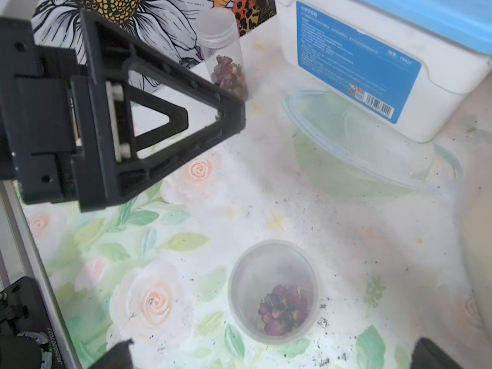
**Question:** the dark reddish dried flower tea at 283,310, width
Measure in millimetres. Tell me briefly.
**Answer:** Roughly 54mm.

